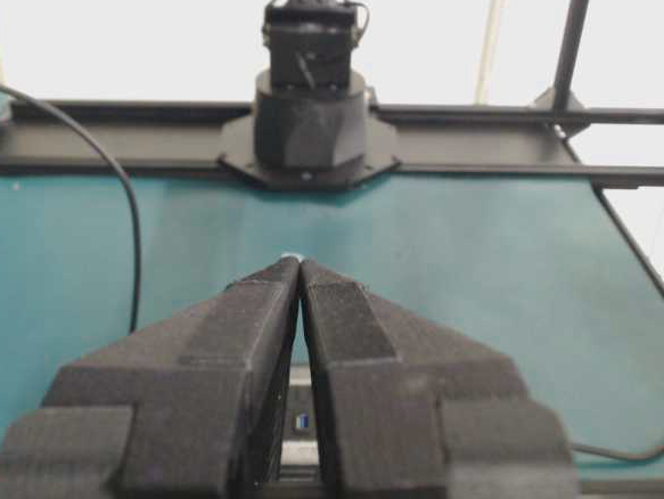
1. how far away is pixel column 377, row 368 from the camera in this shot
around 6.5 centimeters
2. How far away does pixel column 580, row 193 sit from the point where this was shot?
around 73.5 centimeters
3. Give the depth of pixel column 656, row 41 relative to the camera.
around 107.1 centimeters
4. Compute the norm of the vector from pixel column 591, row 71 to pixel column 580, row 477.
around 70.3 centimeters
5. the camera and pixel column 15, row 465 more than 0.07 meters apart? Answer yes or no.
no
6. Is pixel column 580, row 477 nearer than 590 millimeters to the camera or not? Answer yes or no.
yes
